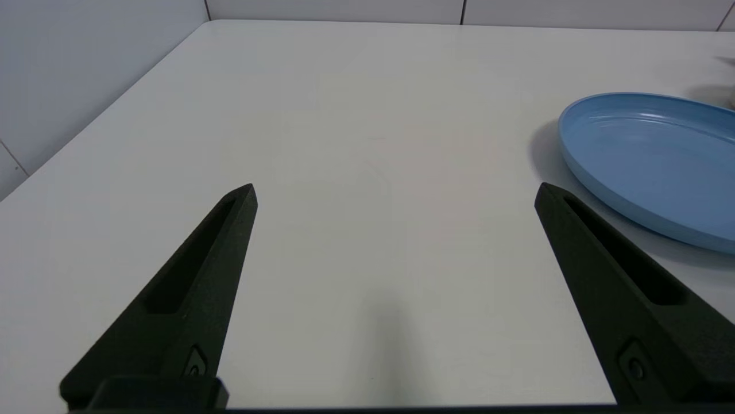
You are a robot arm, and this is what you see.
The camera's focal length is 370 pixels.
nearer the camera? the blue plate at [654, 161] or the spot at [286, 218] -> the spot at [286, 218]
nearer the camera? the spot at [125, 196] or the spot at [522, 251] -> the spot at [522, 251]
nearer the camera? the spot at [33, 109] or the spot at [424, 379] -> the spot at [424, 379]
nearer the camera? the spot at [187, 229] or the spot at [584, 342] -> the spot at [584, 342]
what's the real distance the blue plate at [654, 161] to the spot at [584, 342]
No need to be exact. -> 204 millimeters
